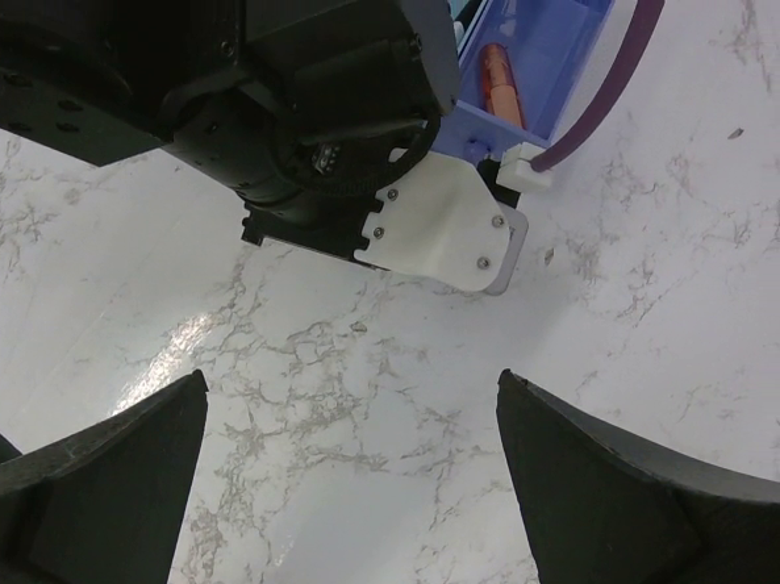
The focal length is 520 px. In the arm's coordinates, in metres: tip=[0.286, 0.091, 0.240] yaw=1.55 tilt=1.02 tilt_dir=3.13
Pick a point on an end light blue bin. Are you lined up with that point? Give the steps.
End light blue bin: pixel (547, 36)
Going straight down, the gripper lands at: (359, 395)
Offset right in the picture ≈ 0.150 m
Offset up in the picture ≈ 0.274 m
Picture right, in the arm's axes = (cos(yaw), sin(yaw)) = (cos(1.55), sin(1.55)) = (0.021, 1.000)
Picture up, in the arm's axes = (-sin(yaw), cos(yaw)) = (-1.000, 0.021)
Move = offset right * picture right + offset up * picture up = 0.150 * (0.021, 1.000) + 0.274 * (-1.000, 0.021) = (-0.271, 0.156) m
Goal = tip + move = (0.286, 0.091) + (-0.271, 0.156) = (0.015, 0.247) m
Length of the move = sqrt((-0.271)^2 + 0.156^2) = 0.313 m
Lined up (within 0.02 m)? 0.313 >= 0.02, so no
